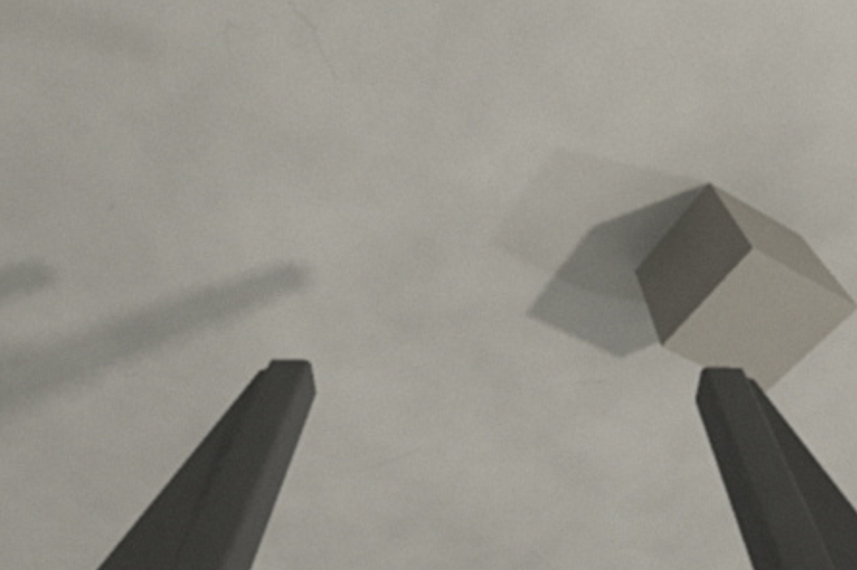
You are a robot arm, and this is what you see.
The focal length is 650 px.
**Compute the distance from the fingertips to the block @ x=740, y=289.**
About 85 millimeters.

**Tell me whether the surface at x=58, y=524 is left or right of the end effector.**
Looks like left.

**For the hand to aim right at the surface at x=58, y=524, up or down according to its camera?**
I'd say down.

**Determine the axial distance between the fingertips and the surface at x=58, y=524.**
89 millimeters ahead.

